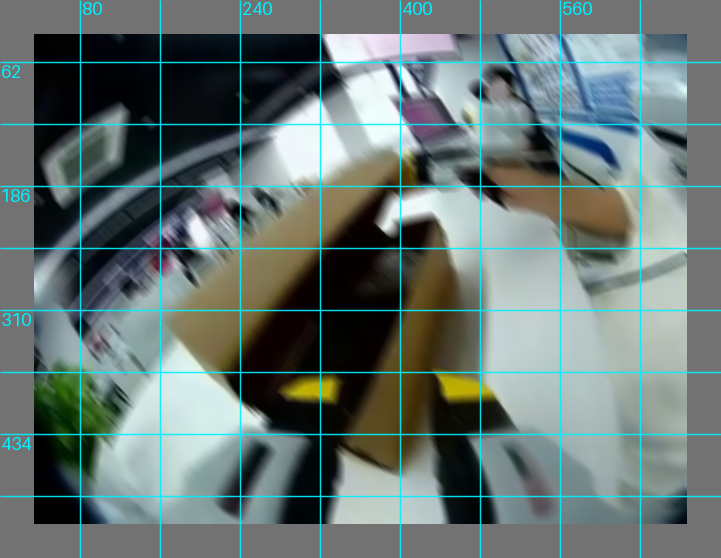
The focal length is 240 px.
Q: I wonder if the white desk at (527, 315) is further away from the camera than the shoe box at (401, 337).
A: yes
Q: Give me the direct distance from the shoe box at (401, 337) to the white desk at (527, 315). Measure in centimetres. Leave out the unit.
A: 16.2
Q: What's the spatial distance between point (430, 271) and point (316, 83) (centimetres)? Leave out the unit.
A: 523.1
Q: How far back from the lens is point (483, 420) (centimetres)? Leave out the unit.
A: 6.7
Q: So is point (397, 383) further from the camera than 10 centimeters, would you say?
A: yes
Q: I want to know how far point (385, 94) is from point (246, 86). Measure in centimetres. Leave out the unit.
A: 274.1
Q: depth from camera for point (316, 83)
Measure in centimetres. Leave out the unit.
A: 360.9
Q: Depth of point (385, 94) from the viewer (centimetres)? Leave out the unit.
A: 378.8
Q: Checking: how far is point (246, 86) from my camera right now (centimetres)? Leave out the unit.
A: 240.6
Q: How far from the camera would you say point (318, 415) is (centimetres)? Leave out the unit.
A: 7.9
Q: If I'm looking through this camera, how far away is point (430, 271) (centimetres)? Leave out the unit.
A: 25.4
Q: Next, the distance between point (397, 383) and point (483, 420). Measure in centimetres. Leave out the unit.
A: 10.3
